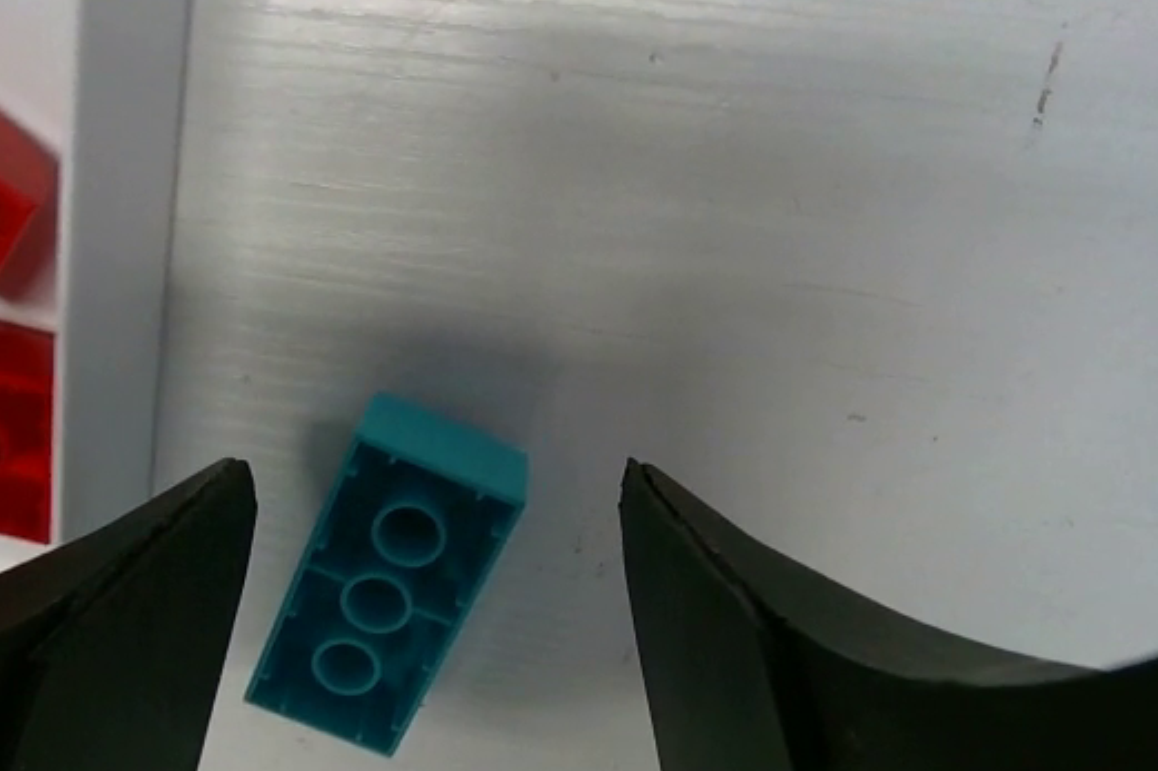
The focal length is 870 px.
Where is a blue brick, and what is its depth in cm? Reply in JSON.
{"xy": [423, 507], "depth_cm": 15.0}
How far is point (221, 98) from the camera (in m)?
0.149
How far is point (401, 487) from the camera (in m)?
0.153
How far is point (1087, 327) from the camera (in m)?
0.153
